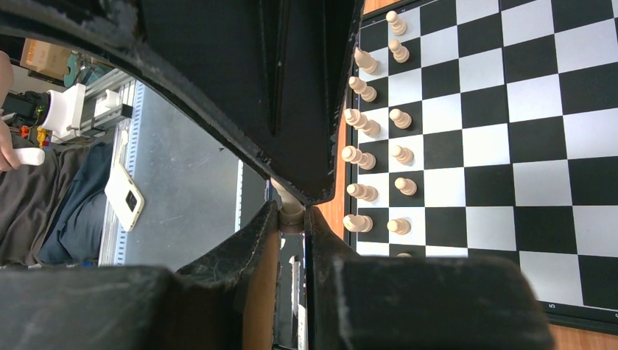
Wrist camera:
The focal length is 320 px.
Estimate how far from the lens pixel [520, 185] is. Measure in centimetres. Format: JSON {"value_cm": 25.8}
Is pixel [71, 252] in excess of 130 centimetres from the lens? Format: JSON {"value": false}
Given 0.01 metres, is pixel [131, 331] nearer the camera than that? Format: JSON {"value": false}
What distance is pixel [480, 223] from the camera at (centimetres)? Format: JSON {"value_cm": 27.1}
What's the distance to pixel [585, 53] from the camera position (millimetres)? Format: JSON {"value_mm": 247}
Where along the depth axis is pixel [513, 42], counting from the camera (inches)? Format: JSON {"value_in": 10.9}
